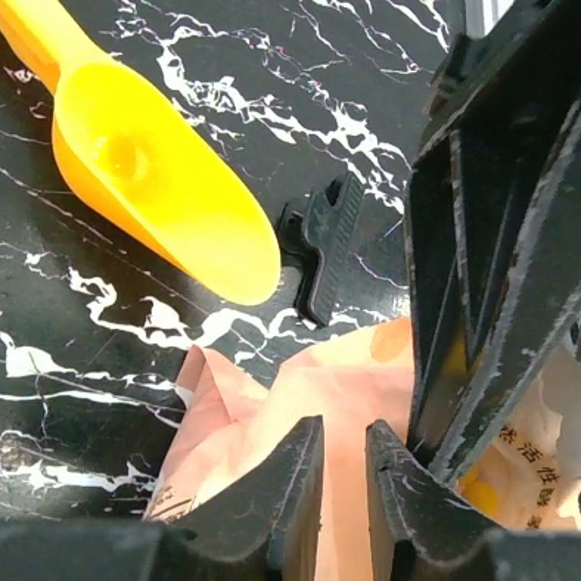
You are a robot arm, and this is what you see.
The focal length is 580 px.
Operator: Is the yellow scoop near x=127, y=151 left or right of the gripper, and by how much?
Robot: Probably 102 millimeters left.
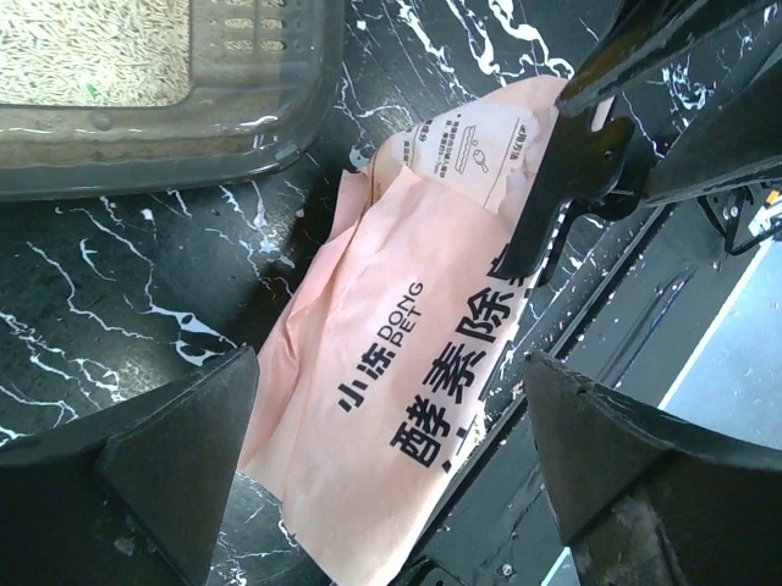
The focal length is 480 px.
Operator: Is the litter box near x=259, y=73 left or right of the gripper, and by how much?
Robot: Probably 60 millimeters left.
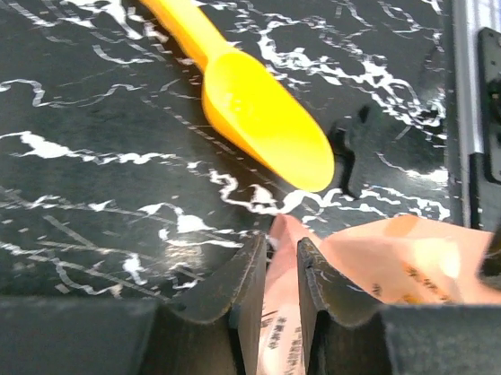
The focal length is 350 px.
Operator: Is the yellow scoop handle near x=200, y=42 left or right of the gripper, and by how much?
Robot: Probably 60 millimeters left.
